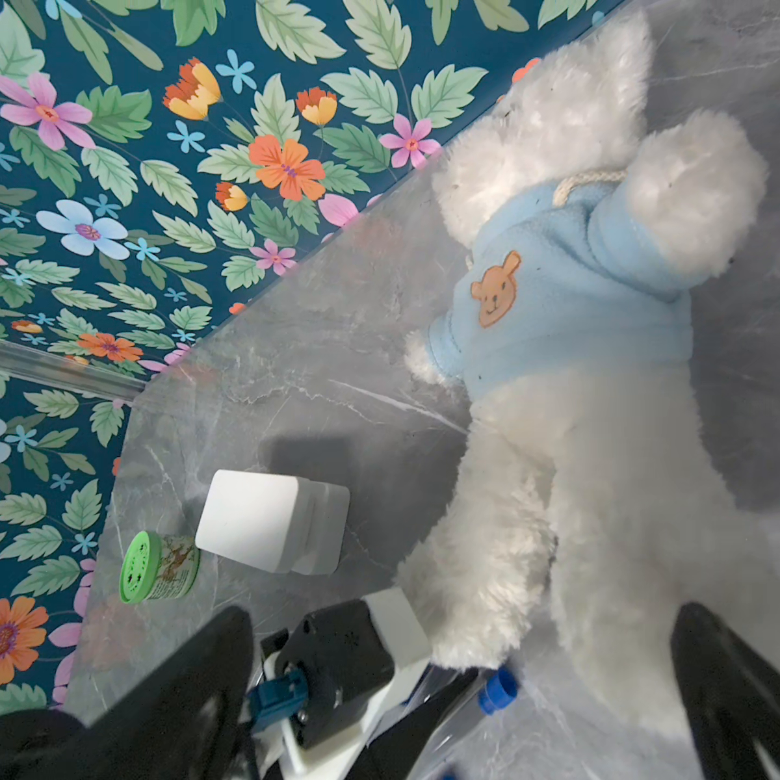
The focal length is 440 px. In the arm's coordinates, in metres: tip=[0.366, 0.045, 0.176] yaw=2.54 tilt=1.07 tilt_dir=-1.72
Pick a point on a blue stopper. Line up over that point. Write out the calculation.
Blue stopper: pixel (497, 694)
Going straight down, the gripper lands at: (663, 618)
Error right in the image ≈ -0.087 m
Error up in the image ≈ -0.037 m
Image right, in the arm's axes = (cos(yaw), sin(yaw)) = (cos(2.54), sin(2.54)) = (-0.824, 0.566)
Image up, in the arm's axes = (-sin(yaw), cos(yaw)) = (-0.566, -0.824)
Move = error right · image right + error up · image up = -0.087 · (-0.824, 0.566) + (-0.037) · (-0.566, -0.824) = (0.093, -0.019) m
Goal = tip + move = (0.366, 0.045) + (0.093, -0.019) = (0.459, 0.026) m
Distance to move = √(0.093² + (-0.019)²) = 0.095 m
Already lined up (within 0.02 m)? 0.095 ≥ 0.02, so no
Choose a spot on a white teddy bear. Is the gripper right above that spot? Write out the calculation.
White teddy bear: pixel (601, 218)
Going straight down, the gripper lands at: (663, 618)
Error right in the image ≈ 0.032 m (measured parallel to the ground, though from here the point appears left of the landing spot)
Error up in the image ≈ 0.129 m
Image right, in the arm's axes = (cos(yaw), sin(yaw)) = (cos(2.54), sin(2.54)) = (-0.824, 0.566)
Image up, in the arm's axes = (-sin(yaw), cos(yaw)) = (-0.566, -0.824)
Move = error right · image right + error up · image up = 0.032 · (-0.824, 0.566) + 0.129 · (-0.566, -0.824) = (-0.099, -0.088) m
Goal = tip + move = (0.366, 0.045) + (-0.099, -0.088) = (0.267, -0.043) m
Distance to move = √((-0.099)² + (-0.088)²) = 0.132 m
Lined up (within 0.02 m)? 0.132 ≥ 0.02, so no
